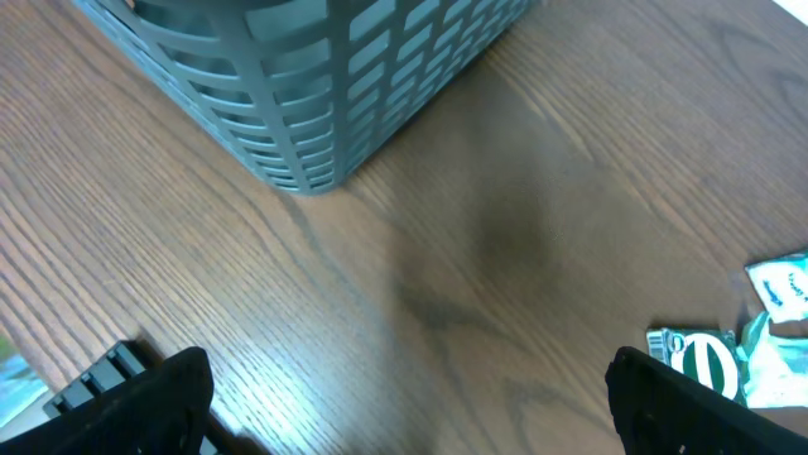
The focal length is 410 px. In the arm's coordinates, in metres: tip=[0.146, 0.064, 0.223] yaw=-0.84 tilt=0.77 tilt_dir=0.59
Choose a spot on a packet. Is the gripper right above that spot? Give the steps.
Packet: at (778, 276)
Spot straight below the gripper: (364, 362)
Error right in the image ≈ 0.358 m
Error up in the image ≈ 0.073 m
Image right, in the arm's axes = (cos(yaw), sin(yaw)) = (cos(-0.84), sin(-0.84)) = (0.667, -0.745)
Image up, in the arm's axes = (-sin(yaw), cos(yaw)) = (0.745, 0.667)
Move = error right × image right + error up × image up = 0.358 × (0.667, -0.745) + 0.073 × (0.745, 0.667) = (0.293, -0.218) m
Target = tip + move = (0.146, 0.064) + (0.293, -0.218) = (0.439, -0.154) m
Distance to move = √(0.293² + (-0.218)²) = 0.365 m
Lined up (within 0.02 m)? 0.365 ≥ 0.02, so no
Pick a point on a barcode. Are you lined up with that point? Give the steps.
Barcode: at (654, 336)
Spot straight below the gripper: (364, 362)
Error right in the image ≈ 0.238 m
Error up in the image ≈ 0.020 m
Image right, in the arm's axes = (cos(yaw), sin(yaw)) = (cos(-0.84), sin(-0.84)) = (0.667, -0.745)
Image up, in the arm's axes = (-sin(yaw), cos(yaw)) = (0.745, 0.667)
Move = error right × image right + error up × image up = 0.238 × (0.667, -0.745) + 0.020 × (0.745, 0.667) = (0.174, -0.164) m
Target = tip + move = (0.146, 0.064) + (0.174, -0.164) = (0.320, -0.100) m
Distance to move = √(0.174² + (-0.164)²) = 0.239 m
Lined up (within 0.02 m)? 0.239 ≥ 0.02, so no
